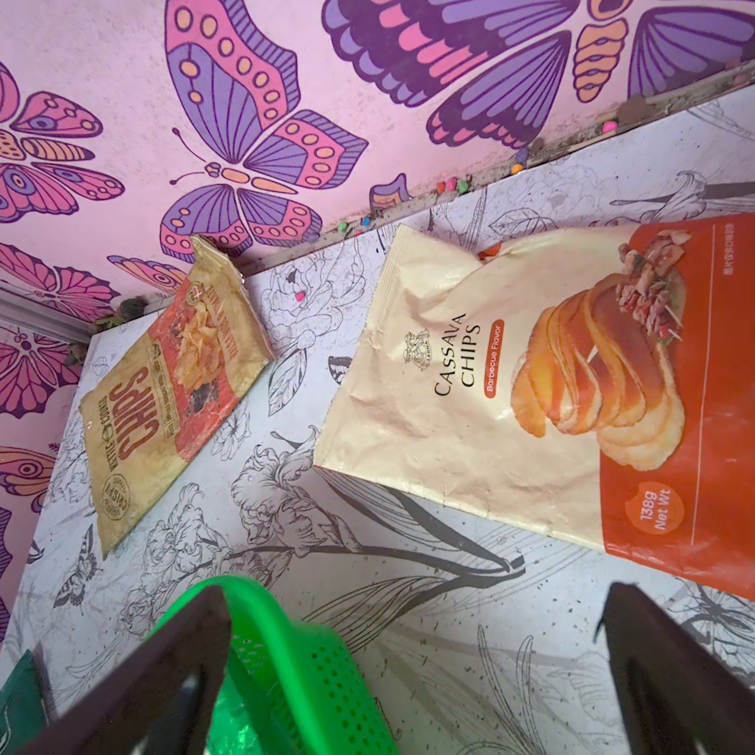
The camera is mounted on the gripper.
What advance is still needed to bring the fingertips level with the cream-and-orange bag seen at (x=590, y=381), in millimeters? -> 164 millimeters
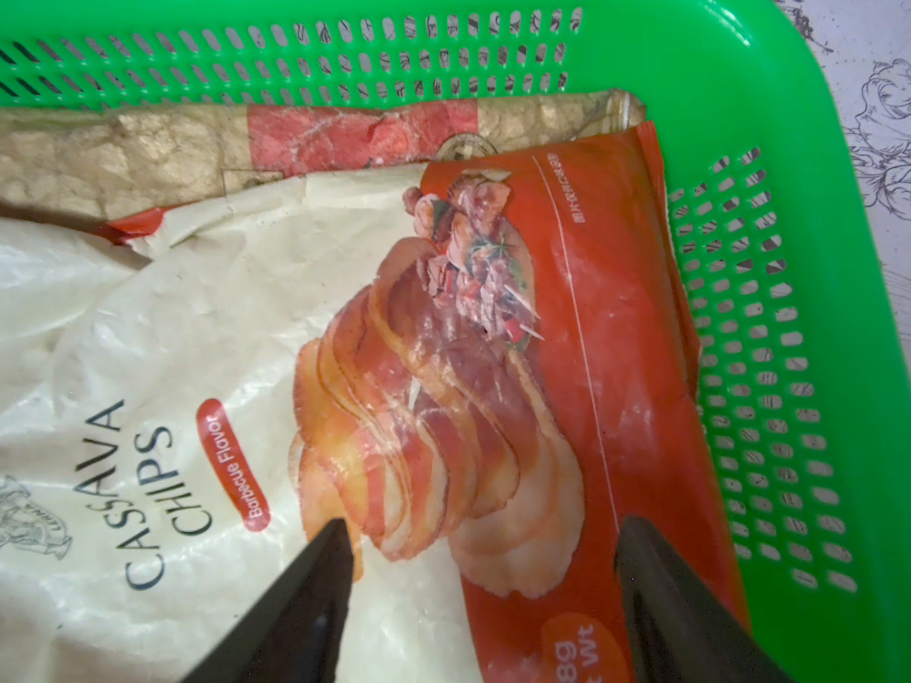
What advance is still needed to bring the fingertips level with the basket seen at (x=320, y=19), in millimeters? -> 98 millimeters
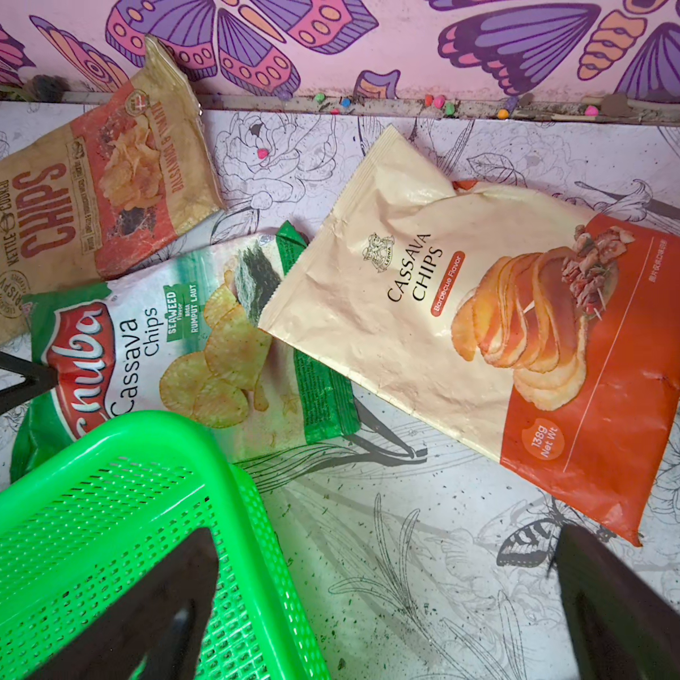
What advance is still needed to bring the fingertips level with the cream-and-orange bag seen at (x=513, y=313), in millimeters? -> 193 millimeters
